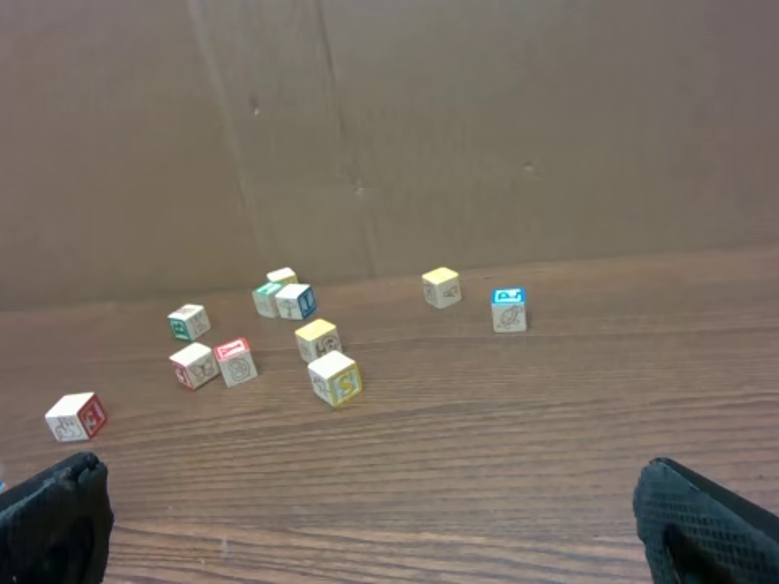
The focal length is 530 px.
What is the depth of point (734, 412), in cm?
34.2
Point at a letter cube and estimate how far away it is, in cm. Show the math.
Position in the image: (333, 370)
Opposite edges: (323, 357), (347, 399)
Span in pixels = sqrt((347 - 323)**2 + (399 - 357)**2) = 48 px
Real span ~ 4.0 cm
Distance = focal length * real span / span in pixels = 530 * 4.0 / 48 = 44.2 cm
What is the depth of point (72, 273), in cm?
78.5
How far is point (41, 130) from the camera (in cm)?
68.1
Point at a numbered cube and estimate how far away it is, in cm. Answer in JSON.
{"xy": [77, 416], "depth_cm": 44.1}
